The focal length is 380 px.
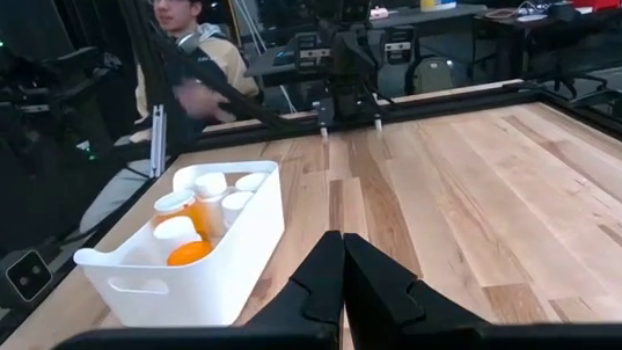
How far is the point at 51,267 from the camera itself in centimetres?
43.8

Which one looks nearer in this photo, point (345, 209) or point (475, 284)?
point (475, 284)

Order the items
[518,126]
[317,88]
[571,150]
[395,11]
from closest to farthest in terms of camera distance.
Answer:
[571,150]
[518,126]
[317,88]
[395,11]

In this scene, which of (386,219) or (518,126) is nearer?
(386,219)

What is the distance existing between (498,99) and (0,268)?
0.819 metres

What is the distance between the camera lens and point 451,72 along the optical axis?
3.237 meters

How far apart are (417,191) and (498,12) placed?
2.630 metres

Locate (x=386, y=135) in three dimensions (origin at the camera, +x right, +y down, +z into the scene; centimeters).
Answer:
(13.8, -7.3, 68.9)

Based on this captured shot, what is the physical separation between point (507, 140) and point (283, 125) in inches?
16.15

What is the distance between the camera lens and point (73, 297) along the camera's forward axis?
0.399 metres

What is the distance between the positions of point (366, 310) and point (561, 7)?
2.777 meters

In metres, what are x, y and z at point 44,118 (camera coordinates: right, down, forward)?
(-0.487, -0.103, 0.680)

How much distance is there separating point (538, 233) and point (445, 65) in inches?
124.72

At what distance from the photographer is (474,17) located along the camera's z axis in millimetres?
1169

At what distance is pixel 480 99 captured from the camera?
2.463ft

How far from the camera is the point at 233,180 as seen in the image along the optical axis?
453 millimetres

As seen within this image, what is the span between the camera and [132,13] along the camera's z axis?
0.665 metres

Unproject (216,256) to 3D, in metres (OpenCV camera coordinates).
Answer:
(-0.075, 0.065, 0.295)

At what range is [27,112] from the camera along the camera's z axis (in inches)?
25.79

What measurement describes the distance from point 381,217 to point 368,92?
35.5cm

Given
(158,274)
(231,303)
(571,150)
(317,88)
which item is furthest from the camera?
(317,88)

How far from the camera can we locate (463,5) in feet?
4.056

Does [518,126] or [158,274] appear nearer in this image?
[158,274]
